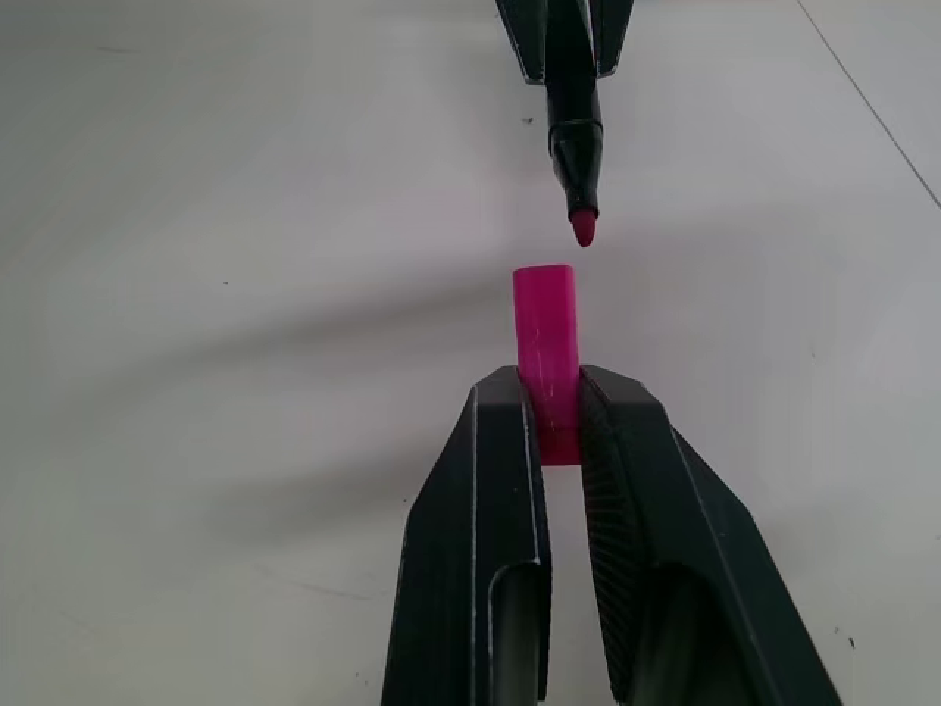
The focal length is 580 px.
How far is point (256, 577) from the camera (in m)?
0.130
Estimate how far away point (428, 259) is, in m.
0.174
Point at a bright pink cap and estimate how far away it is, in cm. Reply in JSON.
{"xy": [544, 290], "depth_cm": 9.7}
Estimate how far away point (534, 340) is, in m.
0.095
